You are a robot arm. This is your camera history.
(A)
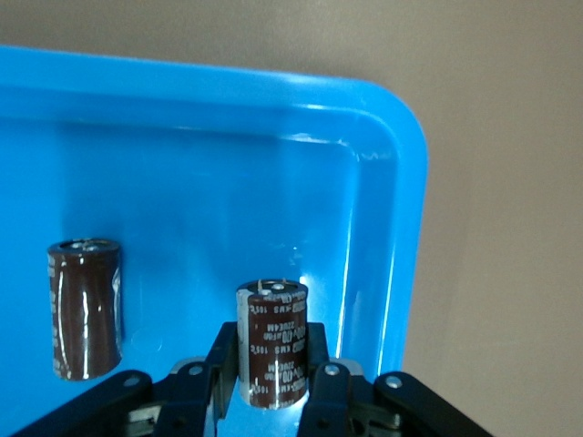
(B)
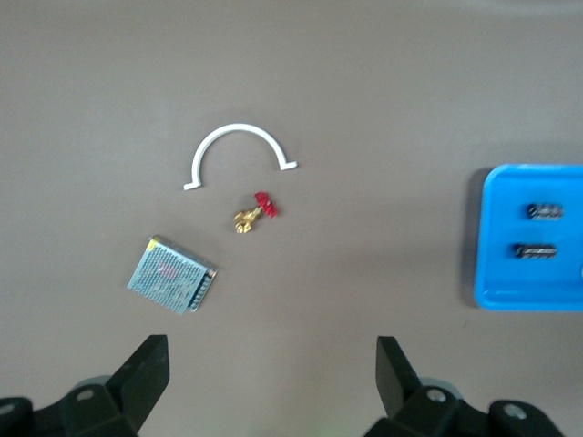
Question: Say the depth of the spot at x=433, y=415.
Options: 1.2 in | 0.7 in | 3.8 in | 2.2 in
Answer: 3.8 in

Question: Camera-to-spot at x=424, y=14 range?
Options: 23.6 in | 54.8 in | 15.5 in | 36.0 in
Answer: 23.6 in

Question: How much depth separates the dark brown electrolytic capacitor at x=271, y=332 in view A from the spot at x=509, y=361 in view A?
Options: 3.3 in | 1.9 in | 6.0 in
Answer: 3.3 in

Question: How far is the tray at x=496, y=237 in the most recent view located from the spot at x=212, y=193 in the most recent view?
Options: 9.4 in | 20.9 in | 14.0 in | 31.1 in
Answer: 20.9 in

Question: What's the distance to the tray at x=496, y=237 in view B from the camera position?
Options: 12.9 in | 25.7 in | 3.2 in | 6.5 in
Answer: 25.7 in

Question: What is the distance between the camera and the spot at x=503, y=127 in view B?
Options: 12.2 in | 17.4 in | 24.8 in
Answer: 24.8 in

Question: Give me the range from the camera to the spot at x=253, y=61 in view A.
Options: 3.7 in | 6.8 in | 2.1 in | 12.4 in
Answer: 6.8 in

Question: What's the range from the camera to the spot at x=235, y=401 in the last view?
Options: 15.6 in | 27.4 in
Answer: 27.4 in

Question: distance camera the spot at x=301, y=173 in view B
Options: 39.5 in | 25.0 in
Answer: 25.0 in

